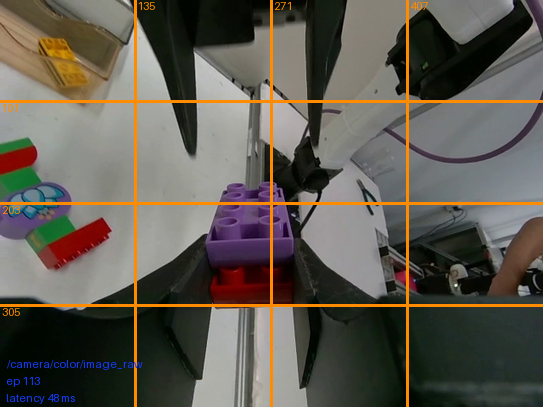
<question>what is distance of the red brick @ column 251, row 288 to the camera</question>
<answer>4.9 inches</answer>
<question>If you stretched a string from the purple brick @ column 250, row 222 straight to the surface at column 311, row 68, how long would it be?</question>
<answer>3.3 inches</answer>
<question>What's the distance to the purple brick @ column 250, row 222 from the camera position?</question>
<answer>5.3 inches</answer>
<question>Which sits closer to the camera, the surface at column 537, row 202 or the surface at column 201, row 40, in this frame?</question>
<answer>The surface at column 201, row 40</answer>
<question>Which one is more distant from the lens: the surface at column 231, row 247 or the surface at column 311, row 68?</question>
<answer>The surface at column 311, row 68</answer>
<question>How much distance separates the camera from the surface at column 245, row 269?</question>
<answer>5.0 inches</answer>
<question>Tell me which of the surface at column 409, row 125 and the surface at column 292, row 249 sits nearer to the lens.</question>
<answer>The surface at column 292, row 249</answer>
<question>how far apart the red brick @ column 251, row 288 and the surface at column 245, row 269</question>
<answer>0.3 inches</answer>
